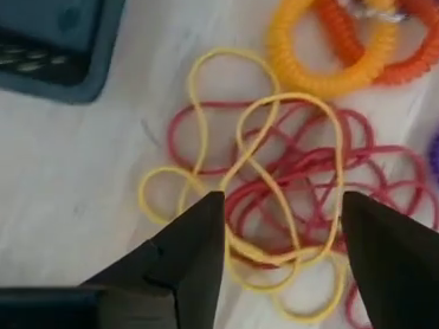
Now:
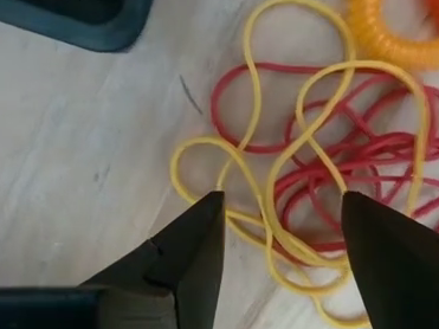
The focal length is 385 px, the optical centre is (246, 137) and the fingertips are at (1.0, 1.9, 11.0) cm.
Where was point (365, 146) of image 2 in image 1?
[296, 161]
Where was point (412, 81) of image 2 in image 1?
[326, 105]
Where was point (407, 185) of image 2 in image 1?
[334, 189]
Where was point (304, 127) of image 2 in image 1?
[245, 150]
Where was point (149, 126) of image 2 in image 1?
[118, 162]
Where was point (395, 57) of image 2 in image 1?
[310, 88]
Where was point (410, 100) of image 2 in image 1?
[328, 121]
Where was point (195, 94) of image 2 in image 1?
[154, 132]
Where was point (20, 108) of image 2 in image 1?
[7, 158]
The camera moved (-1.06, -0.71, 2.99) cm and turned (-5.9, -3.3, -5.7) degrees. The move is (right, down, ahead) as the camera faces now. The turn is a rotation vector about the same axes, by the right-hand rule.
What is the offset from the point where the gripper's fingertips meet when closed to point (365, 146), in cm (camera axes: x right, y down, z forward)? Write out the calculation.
Match in image 1: (296, 161)
Lens distortion: small
Corrected for the turn = (296, 161) rotated by (5.9, 3.3, 5.7) degrees = (318, 127)
Disparity in x = 318 - 365 = -47 px
Pixels from centre = 318 - 246 = 72 px
Depth = (focal length · move right - pixels from centre · move ahead) / disparity = (385 · (-1.06) - 72 · 2.99) / (-47) = (-408.1 - 215.28) / (-47) = -623.38 / (-47) = 13.3 cm
Right of the camera = (x - centre x) · depth / focal length = (365 - 246) · 13.3 / 385 = 4.1 cm
Down from the camera = (y - centre y) · depth / focal length = (146 - 137) · 13.3 / 385 = 0.3 cm
Offset = (right, down, depth) - fingertips = (4.1, 0.3, 13.3) - (1.0, 1.9, 11.0) = (3.1, -1.6, 2.3) cm
Would closing now pinch that exact spot? no
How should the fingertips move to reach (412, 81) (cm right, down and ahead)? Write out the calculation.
Match in image 1: (326, 105)
Lens distortion: small
Corrected for the turn = (326, 105) rotated by (5.9, 3.3, 5.7) degrees = (356, 73)
Disparity in x = 356 - 412 = -56 px
Pixels from centre = 356 - 246 = 110 px
Depth = (focal length · move right - pixels from centre · move ahead) / disparity = (385 · (-1.06) - 110 · 2.99) / (-56) = (-408.1 - 328.9) / (-56) = -737 / (-56) = 13.2 cm
Right of the camera = (x - centre x) · depth / focal length = (412 - 246) · 13.2 / 385 = 5.7 cm
Down from the camera = (y - centre y) · depth / focal length = (81 - 137) · 13.2 / 385 = -1.9 cm
Offset = (right, down, depth) - fingertips = (5.7, -1.9, 13.2) - (1.0, 1.9, 11.0) = (4.7, -3.8, 2.2) cm
Would closing now pinch that exact spot? no
